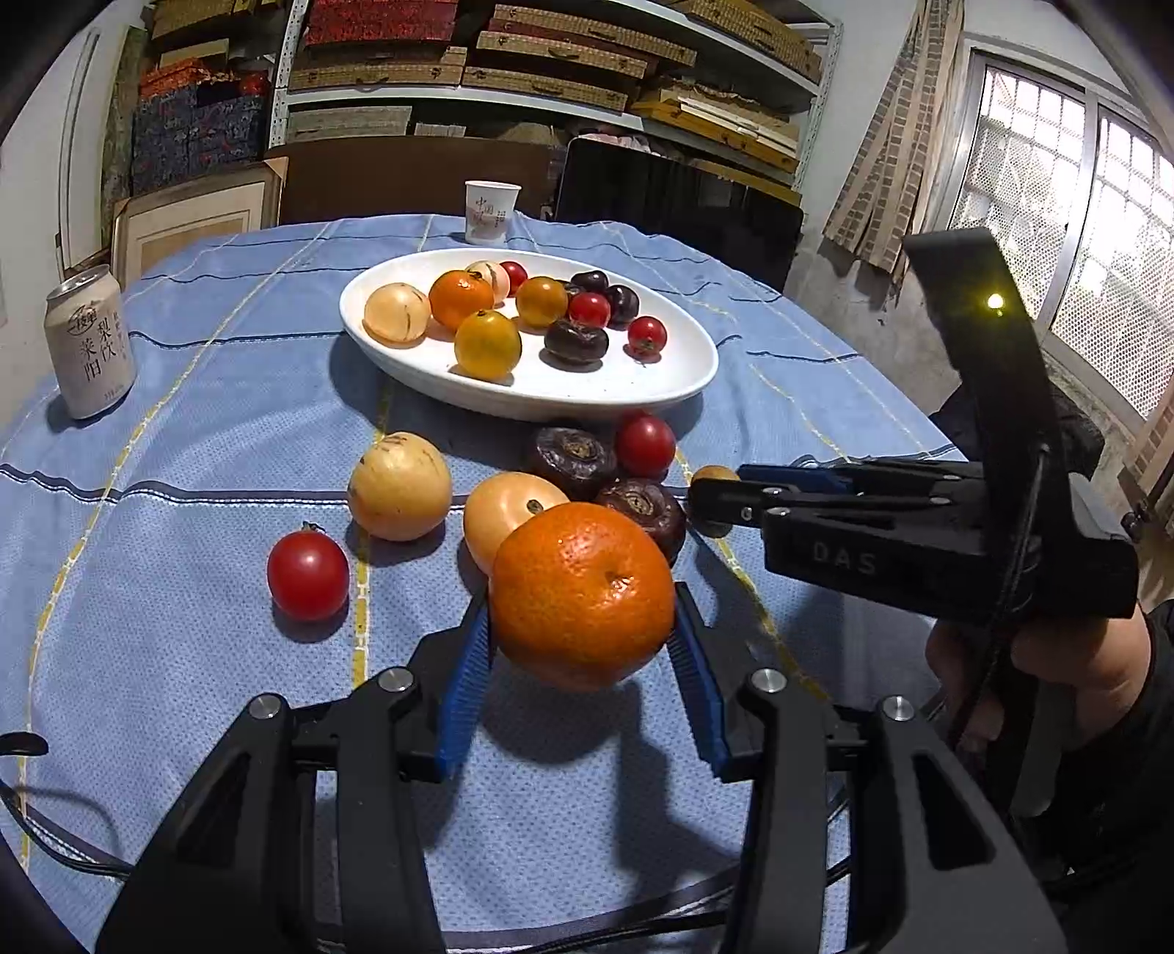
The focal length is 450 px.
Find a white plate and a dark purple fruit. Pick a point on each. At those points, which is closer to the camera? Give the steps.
White plate: pixel (690, 346), depth: about 31.5 cm
Dark purple fruit: pixel (572, 459), depth: about 19.5 cm
Compare the depths: 19.5 < 31.5
Answer: dark purple fruit
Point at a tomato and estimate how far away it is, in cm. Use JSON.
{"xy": [307, 571], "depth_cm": 12.0}
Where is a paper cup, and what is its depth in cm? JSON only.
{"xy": [486, 200], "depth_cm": 47.7}
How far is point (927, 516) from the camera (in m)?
0.098
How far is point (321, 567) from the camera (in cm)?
12.3
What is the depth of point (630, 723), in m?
0.130
